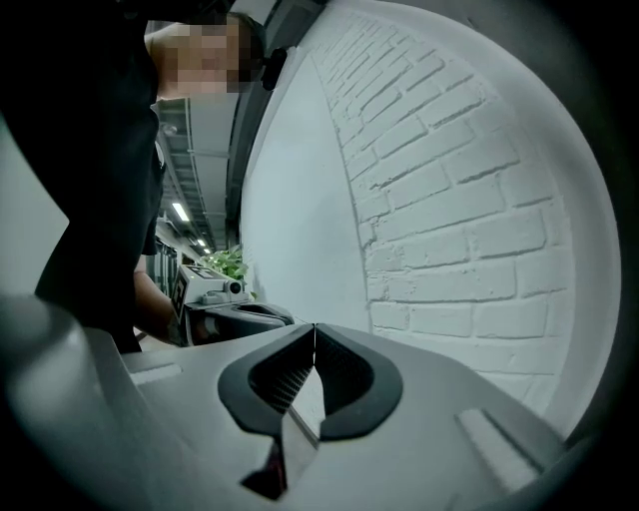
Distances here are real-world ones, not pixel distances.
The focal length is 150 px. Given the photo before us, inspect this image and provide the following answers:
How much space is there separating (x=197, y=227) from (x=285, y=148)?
162.97 inches

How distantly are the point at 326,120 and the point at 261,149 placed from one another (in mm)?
1183

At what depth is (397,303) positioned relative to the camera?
0.290 m

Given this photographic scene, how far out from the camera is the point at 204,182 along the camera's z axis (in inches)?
79.57

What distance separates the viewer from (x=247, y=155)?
6.006 ft

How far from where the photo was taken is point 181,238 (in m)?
3.638

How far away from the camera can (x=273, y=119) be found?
39.46 inches

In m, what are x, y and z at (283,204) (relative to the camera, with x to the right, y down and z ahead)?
(-0.202, -0.267, 0.787)

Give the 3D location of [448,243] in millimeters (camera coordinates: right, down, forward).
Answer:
(216, -17, 208)

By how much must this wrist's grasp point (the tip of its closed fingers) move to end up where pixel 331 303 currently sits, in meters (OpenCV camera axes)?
(0.045, 0.112, 0.366)

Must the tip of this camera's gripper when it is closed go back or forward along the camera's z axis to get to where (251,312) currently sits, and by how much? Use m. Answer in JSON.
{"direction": "forward", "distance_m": 0.042}

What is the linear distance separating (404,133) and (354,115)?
0.652 ft

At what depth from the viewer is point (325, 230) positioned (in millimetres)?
485

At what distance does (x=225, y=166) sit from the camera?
73.56 inches

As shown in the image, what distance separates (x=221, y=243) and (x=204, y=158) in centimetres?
296.5

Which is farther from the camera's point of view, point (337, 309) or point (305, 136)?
point (305, 136)

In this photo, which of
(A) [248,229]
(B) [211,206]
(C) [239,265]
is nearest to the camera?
(C) [239,265]

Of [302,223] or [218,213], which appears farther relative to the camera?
[218,213]

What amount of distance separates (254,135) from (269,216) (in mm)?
1472

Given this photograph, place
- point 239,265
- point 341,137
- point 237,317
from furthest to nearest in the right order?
point 239,265, point 341,137, point 237,317

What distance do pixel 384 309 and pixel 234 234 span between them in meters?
3.729

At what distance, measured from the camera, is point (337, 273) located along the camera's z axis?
44.5 centimetres

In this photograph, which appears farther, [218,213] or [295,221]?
[218,213]

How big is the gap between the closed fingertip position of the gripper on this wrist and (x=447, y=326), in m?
0.264

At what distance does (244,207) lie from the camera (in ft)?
6.961

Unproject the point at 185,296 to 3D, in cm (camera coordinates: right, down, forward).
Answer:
(-15.7, 5.1, 13.7)

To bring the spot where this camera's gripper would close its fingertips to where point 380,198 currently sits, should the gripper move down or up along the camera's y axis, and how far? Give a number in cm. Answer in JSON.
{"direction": "up", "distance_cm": 17.8}
